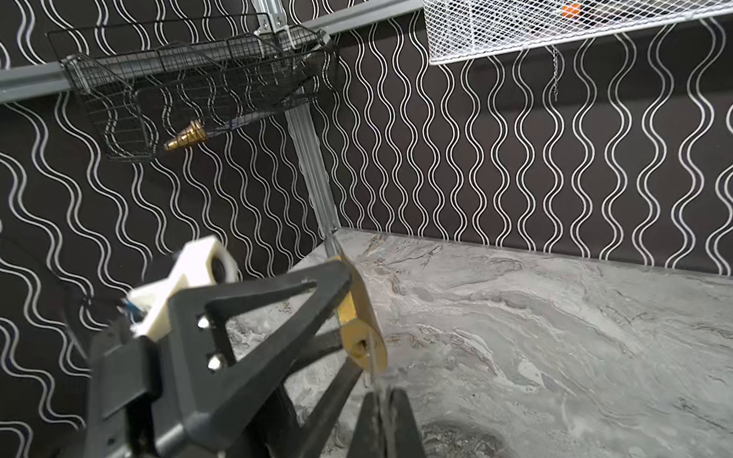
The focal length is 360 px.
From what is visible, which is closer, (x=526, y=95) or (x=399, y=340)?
(x=399, y=340)

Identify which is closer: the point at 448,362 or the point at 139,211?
the point at 448,362

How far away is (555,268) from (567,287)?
4.3cm

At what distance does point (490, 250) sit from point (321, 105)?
1.458 feet

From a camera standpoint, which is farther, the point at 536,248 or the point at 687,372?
the point at 536,248

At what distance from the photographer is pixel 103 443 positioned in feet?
0.401

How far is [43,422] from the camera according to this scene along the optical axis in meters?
0.496

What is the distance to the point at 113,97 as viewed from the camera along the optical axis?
0.508 meters

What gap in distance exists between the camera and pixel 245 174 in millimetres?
699

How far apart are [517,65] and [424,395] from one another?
1.460ft

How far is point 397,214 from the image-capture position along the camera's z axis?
0.762 meters

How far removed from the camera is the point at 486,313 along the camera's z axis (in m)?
0.483

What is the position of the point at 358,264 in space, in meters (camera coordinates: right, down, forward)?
(-0.013, 0.060, 0.669)

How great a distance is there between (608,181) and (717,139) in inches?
4.92

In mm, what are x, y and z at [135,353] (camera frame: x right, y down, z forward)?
(-88, 44, 143)

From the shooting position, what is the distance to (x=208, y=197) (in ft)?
2.109

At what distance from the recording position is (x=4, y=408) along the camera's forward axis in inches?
18.33
